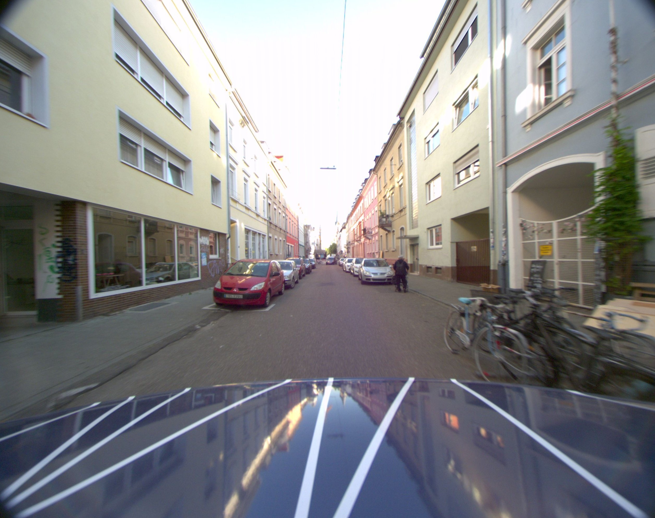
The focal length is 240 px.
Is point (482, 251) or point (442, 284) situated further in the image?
point (442, 284)

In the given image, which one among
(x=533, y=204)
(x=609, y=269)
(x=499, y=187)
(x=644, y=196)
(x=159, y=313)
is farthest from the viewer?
(x=499, y=187)

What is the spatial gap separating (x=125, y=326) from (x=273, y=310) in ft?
12.0

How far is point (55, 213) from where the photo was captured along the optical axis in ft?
18.3

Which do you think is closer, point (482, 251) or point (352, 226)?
point (482, 251)

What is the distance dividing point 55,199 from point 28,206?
4.05ft

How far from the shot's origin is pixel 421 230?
15.3 m

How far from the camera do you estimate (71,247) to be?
5.54 meters

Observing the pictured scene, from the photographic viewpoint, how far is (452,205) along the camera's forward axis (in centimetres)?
1142

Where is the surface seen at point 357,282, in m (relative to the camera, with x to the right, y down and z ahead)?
(1.92, 1.49, 15.19)

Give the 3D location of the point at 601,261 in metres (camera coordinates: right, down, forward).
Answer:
(5.79, 0.06, 4.91)

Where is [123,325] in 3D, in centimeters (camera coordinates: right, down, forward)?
(-502, 162, 596)

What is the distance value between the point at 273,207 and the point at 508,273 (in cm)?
2255

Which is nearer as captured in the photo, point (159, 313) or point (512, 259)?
point (159, 313)

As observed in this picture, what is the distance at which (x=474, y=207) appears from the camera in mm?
9738

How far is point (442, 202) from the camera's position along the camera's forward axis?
12402mm

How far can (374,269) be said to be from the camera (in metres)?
13.2

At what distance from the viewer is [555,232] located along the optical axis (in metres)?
6.40

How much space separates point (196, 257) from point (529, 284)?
1309cm

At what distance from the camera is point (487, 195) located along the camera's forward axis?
29.0 feet

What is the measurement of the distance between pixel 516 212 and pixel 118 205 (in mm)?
11832

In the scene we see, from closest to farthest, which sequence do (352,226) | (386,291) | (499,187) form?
(499,187)
(386,291)
(352,226)

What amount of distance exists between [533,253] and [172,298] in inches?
497
